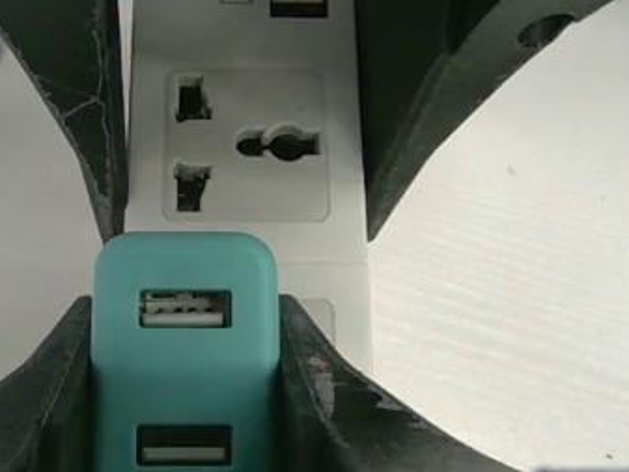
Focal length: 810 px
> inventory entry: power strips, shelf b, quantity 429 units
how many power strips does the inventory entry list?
it lists 429 units.
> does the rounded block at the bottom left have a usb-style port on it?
yes, there's a usb-style port on it.
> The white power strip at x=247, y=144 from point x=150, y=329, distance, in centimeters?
Approximately 6.6 centimeters.
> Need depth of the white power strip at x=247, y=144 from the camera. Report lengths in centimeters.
Approximately 16.4 centimeters.
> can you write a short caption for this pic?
dark gripper fingers around a rounded block, with a power strip lying behind it.
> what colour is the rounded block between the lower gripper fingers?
it's teal.
